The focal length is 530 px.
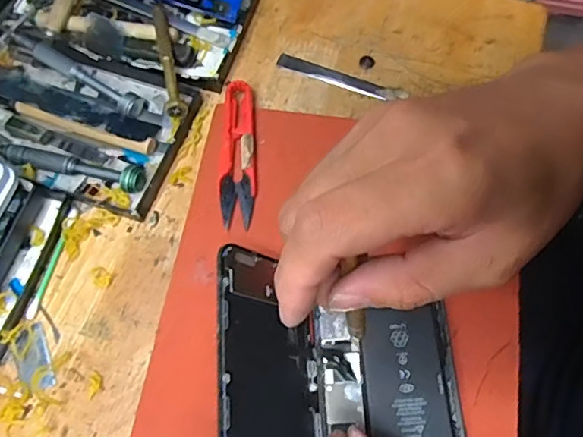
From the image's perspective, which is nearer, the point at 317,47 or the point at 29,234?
the point at 29,234

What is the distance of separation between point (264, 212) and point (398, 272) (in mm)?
153

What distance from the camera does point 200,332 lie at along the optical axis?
12.27 inches

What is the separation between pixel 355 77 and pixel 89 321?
0.774ft

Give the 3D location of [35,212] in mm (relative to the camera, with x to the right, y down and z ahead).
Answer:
(-163, -4, 346)

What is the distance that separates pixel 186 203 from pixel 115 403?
0.411 feet

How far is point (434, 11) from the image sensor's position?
0.39 meters

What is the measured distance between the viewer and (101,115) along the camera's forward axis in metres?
0.36

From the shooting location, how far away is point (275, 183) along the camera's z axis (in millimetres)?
340

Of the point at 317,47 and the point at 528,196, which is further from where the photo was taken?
the point at 317,47

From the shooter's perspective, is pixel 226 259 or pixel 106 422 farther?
pixel 106 422

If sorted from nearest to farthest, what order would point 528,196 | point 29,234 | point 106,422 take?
point 528,196 → point 106,422 → point 29,234

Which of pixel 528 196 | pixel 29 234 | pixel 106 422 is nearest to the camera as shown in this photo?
pixel 528 196

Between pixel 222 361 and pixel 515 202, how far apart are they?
0.14m

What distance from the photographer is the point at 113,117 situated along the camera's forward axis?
0.36 m

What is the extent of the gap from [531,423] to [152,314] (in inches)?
12.39

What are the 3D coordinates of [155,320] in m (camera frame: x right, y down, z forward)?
(-0.080, 0.060, 0.318)

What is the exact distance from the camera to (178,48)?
14.74 inches

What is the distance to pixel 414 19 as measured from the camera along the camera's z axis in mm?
386

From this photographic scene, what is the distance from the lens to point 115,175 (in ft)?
1.12

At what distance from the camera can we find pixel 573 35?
1.531 ft

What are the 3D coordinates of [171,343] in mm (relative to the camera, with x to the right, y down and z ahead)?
(-70, 72, 312)

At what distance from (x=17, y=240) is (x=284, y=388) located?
0.19 m
